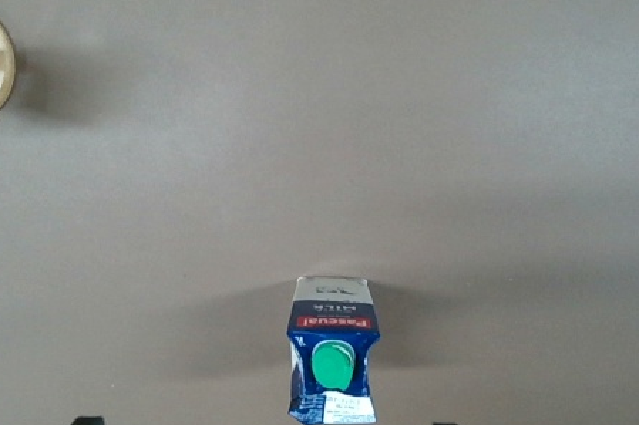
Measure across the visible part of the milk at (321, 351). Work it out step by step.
Physical size ≈ 5.7 cm
Opposite edges: (292, 351), (367, 351)
Size in pixels = 367 − 292 = 75 px
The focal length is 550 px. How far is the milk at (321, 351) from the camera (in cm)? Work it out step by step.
Distance from the camera = focal length × physical size ÷ size in pixels = 550 × 5.7 ÷ 75 = 41.8 cm
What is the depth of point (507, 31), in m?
0.558
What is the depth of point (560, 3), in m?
0.553
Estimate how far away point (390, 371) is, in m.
0.618
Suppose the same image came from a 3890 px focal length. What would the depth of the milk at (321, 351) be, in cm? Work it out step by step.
Distance from the camera = focal length × physical size ÷ size in pixels = 3890 × 5.7 ÷ 75 = 295.6 cm
